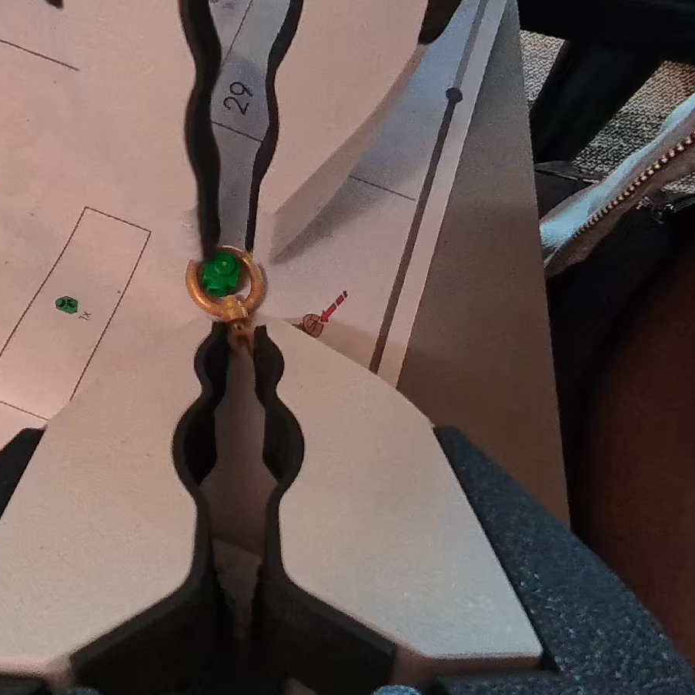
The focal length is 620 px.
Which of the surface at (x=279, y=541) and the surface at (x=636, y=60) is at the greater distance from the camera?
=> the surface at (x=636, y=60)
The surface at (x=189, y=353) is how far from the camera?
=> around 0.110 meters
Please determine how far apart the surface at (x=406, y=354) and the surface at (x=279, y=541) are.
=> around 0.089 meters
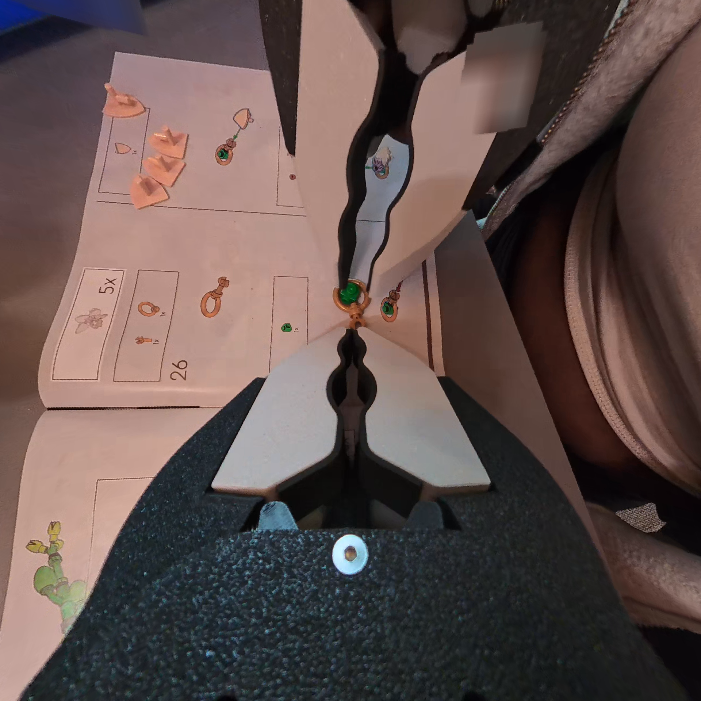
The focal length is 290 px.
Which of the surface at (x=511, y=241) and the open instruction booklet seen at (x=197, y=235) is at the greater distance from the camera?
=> the surface at (x=511, y=241)
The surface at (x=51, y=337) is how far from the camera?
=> around 0.128 meters
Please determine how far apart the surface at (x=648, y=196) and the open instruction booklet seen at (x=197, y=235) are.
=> around 0.220 meters
